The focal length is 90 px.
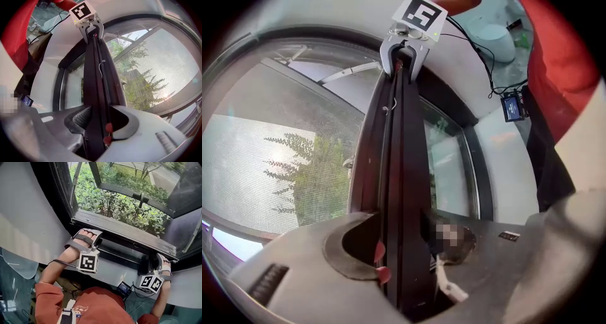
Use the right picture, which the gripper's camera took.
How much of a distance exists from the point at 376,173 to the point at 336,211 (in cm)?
41.3

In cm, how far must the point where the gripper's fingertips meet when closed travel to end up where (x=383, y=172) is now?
5.2

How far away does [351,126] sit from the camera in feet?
1.664

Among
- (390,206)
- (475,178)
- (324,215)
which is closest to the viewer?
(390,206)

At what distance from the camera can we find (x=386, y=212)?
10.2 cm

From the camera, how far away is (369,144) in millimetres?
115

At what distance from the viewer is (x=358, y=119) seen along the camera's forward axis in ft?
1.798

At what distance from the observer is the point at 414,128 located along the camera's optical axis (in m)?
0.158

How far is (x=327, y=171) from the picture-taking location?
36.1 cm

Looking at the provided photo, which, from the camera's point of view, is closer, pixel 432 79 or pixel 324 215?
pixel 324 215

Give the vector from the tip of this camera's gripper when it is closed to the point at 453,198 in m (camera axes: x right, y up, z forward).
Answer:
(0.366, -0.218, 0.530)

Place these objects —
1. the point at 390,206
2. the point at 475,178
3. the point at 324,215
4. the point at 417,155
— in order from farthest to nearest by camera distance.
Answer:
the point at 475,178 > the point at 324,215 > the point at 417,155 > the point at 390,206

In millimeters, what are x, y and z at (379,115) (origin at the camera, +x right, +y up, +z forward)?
(-35, 67, 132)

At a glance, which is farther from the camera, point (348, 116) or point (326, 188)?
point (348, 116)

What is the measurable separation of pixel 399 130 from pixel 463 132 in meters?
0.748

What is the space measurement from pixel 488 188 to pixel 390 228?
68.7cm

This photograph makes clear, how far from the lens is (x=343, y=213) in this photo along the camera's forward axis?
0.372m

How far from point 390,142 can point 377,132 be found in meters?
0.022

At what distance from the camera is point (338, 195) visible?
0.379 meters

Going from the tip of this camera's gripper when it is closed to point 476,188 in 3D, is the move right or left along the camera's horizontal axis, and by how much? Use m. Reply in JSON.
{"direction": "right", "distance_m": 0.488}

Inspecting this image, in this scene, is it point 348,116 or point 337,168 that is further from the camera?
point 348,116

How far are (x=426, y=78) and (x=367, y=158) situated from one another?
1.642 ft

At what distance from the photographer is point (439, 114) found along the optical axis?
1.881 feet

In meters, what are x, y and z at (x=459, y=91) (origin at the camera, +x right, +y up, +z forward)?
(0.319, 0.396, 0.423)

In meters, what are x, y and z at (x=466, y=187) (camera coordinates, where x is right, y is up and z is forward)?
(0.445, -0.178, 0.596)

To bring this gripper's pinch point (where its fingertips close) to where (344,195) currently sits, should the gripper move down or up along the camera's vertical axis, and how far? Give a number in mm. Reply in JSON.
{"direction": "down", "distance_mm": 105}

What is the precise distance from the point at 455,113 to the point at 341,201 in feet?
2.762
